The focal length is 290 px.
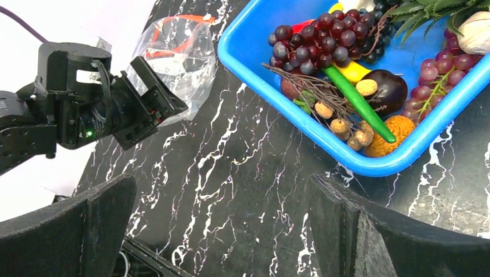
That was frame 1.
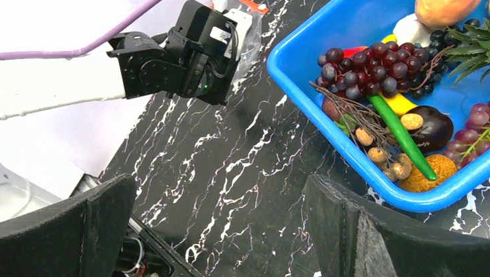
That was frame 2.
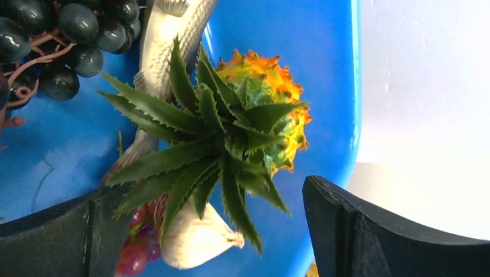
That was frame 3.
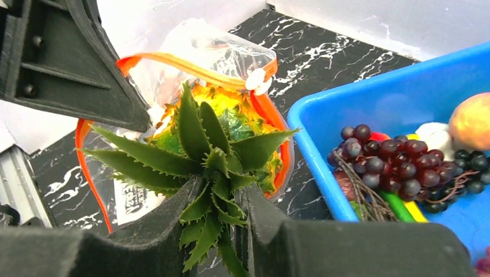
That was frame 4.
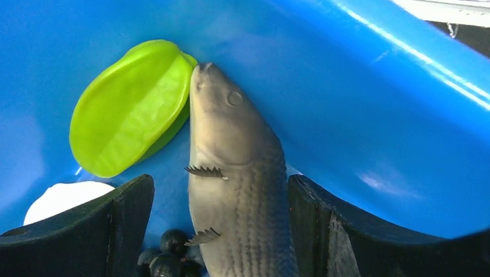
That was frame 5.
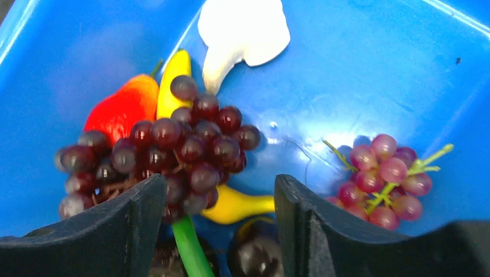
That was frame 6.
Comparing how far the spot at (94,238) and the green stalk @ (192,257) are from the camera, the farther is the green stalk @ (192,257).
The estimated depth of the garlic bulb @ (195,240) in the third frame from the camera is 16.9 centimeters.
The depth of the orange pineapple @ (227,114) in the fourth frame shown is 17.8 centimeters.
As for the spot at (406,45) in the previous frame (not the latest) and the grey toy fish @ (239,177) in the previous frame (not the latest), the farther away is the grey toy fish @ (239,177) in the previous frame (not the latest).
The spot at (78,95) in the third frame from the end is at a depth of 18.4 centimeters.
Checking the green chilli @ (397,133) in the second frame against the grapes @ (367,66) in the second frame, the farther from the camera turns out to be the grapes.
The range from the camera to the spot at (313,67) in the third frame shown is 24.6 centimeters.
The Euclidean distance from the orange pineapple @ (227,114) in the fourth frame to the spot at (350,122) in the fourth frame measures 29.8 centimeters.
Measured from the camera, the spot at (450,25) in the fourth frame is 54.7 centimeters away.
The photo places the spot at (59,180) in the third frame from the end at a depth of 53.1 centimeters.
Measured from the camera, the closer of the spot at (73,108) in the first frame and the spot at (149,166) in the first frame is the spot at (73,108) in the first frame.
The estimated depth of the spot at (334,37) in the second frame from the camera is 46.6 centimeters.
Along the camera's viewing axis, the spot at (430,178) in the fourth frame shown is 33.4 centimeters out.
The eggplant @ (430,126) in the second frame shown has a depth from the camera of 35.6 centimeters.
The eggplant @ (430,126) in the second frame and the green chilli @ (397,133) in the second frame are 5.4 centimeters apart.
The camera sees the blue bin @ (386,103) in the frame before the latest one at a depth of 9.3 centimeters.
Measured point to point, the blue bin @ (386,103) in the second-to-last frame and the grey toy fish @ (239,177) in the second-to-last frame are 8.3 centimeters apart.
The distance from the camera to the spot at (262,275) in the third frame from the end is 6.0 centimeters.
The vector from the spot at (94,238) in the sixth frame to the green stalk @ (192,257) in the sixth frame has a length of 13.7 centimeters.
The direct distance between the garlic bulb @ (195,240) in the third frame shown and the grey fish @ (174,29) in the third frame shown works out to 13.4 centimeters.
